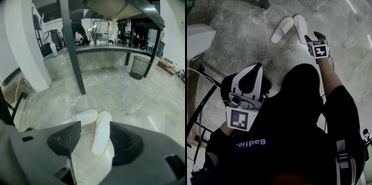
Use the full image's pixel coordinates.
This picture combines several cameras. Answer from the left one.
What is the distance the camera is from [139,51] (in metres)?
0.438

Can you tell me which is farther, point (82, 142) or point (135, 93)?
point (135, 93)

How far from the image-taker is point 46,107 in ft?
1.404

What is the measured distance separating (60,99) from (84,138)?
14.51 inches

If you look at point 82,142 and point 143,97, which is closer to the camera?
point 82,142

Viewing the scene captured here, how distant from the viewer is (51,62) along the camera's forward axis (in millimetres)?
599

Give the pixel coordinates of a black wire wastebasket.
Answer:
(139,67)

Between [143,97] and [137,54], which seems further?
[137,54]

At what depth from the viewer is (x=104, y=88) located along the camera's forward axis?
1.759 ft

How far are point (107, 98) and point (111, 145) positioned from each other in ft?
1.062

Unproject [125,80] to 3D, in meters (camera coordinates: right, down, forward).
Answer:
(0.389, -0.149, 0.617)

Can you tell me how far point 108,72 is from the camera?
75.7 centimetres

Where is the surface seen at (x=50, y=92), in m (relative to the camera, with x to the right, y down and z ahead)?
(-0.472, -0.008, 0.562)

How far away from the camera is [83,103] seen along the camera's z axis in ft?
1.440

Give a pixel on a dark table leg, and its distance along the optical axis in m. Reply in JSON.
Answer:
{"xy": [72, 44], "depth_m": 0.241}

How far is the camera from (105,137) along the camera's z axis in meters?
0.268

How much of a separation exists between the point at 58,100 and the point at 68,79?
1.068 feet

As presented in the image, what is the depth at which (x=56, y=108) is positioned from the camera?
419mm

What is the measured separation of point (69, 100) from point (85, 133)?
286 mm
